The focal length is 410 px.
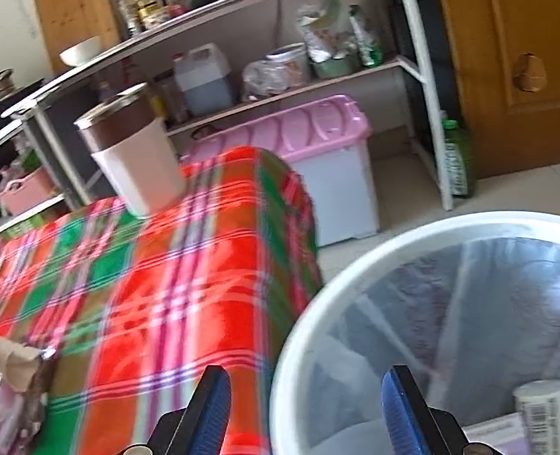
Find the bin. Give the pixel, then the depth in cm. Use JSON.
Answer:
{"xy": [499, 401], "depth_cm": 27.3}

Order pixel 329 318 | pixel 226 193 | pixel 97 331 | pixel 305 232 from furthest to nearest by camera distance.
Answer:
pixel 305 232
pixel 226 193
pixel 97 331
pixel 329 318

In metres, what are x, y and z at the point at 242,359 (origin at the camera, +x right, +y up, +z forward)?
(-0.022, -0.077, 0.230)

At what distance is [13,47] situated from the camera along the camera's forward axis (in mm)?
1242

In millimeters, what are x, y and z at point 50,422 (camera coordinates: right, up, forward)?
(-169, -133, 235)

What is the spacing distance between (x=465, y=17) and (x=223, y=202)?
3.064 feet

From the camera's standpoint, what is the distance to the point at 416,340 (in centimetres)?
28.9

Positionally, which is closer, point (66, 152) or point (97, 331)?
point (97, 331)

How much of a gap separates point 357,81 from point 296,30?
0.882 feet

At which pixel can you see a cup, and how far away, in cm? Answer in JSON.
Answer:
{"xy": [545, 414], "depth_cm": 20.9}

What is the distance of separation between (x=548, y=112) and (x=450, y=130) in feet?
1.177

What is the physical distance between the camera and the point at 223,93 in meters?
1.232

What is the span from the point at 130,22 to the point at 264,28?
0.455m

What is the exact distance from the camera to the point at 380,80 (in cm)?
129.9

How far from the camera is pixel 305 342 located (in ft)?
0.720

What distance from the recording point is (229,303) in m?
0.271

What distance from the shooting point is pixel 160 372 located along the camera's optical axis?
0.243 m

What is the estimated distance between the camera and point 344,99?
1172mm

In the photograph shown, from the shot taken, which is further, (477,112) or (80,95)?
(80,95)
